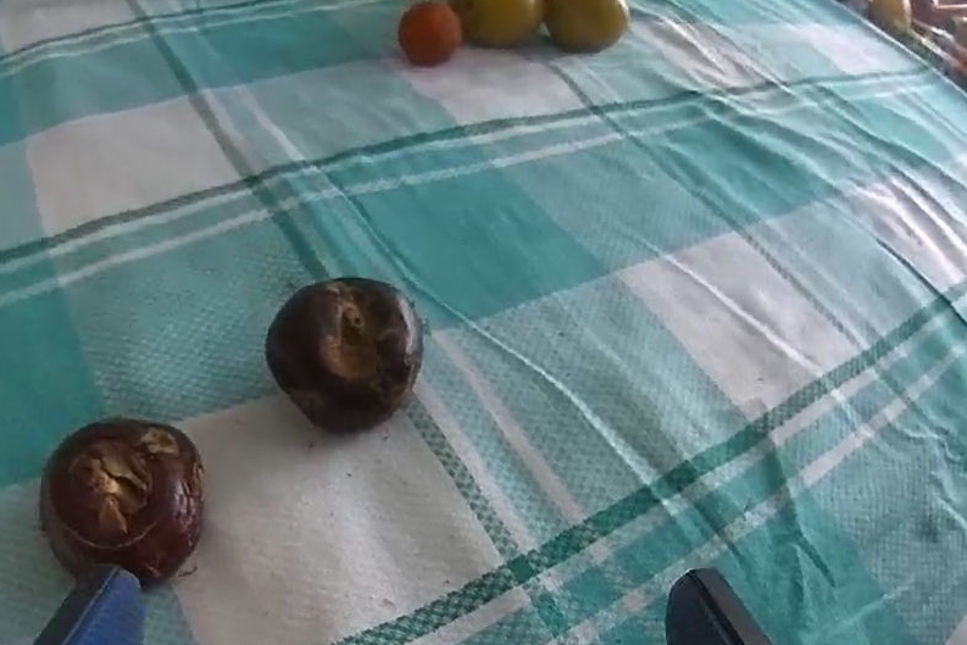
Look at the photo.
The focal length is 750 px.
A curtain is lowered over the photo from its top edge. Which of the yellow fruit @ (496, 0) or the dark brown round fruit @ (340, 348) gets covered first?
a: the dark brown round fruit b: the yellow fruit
b
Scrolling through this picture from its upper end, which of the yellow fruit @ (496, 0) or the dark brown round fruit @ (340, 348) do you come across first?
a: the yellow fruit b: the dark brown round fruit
a
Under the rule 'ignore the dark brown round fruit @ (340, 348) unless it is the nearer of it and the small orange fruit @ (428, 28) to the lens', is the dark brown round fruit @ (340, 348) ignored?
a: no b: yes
a
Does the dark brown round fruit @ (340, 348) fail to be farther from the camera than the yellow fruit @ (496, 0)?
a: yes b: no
a
